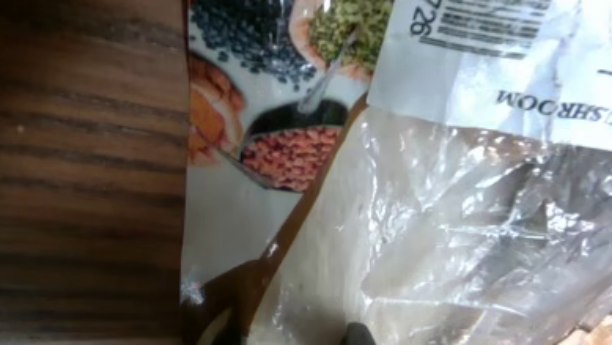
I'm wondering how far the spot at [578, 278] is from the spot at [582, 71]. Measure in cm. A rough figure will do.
About 5 centimetres, straight-line.
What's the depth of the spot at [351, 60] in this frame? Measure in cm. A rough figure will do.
6 centimetres, roughly.
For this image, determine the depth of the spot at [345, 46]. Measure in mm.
Around 64 millimetres.
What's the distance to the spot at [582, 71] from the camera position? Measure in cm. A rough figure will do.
The depth is 6 centimetres.
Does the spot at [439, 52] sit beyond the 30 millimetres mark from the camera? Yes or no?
Yes.
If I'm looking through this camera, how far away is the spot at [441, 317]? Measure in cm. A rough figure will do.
10 centimetres from the camera.
